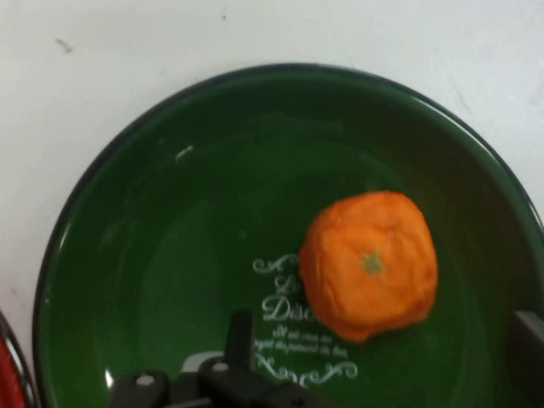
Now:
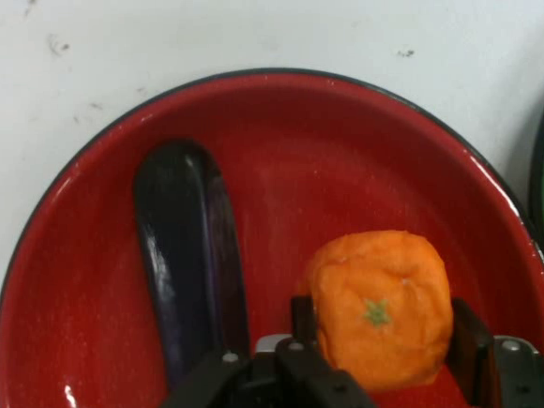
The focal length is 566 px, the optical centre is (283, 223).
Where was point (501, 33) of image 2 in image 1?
[51, 161]
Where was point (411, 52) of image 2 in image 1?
out of view
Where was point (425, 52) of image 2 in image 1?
out of view
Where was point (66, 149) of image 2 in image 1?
out of view
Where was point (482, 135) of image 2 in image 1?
[31, 260]
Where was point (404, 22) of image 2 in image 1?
out of view
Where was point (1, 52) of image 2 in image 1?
out of view
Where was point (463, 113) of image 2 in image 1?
[15, 239]
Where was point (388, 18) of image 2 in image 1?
out of view
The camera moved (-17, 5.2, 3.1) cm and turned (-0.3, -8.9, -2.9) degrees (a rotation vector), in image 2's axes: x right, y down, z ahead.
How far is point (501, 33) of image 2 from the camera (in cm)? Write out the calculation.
In image 1: (51, 161)
Lens distortion: small
With the camera's turn undone = (51, 161) rotated by (0.3, 8.9, 2.9) degrees = (151, 152)
Disparity in x = 151 - 501 = -350 px
Pixels from centre = 151 - 283 = -132 px
Depth = (focal length × move right - pixels from centre × move ahead) / disparity = (566 × (-17) - (-132) × 3.1) / (-350) = (-9622 - (-409.2)) / (-350) = -9212.8 / (-350) = 26.3 cm
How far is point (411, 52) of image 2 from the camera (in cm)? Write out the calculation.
In image 1: out of view, so can't triangulate
Depth by eye ≈ 27.4 cm
